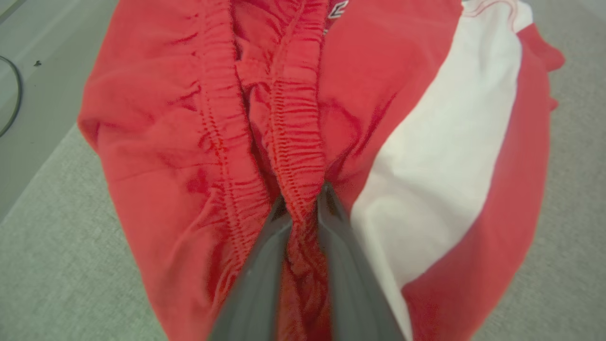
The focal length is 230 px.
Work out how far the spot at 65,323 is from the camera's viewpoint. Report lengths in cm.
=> Approx. 10.1 cm
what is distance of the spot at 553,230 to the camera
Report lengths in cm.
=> Approx. 11.9 cm
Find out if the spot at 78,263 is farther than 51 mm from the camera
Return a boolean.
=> True
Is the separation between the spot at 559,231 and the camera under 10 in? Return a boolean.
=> True
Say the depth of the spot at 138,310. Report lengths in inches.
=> Approx. 4.0 in
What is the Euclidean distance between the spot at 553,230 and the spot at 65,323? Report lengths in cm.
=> Approx. 25.4 cm
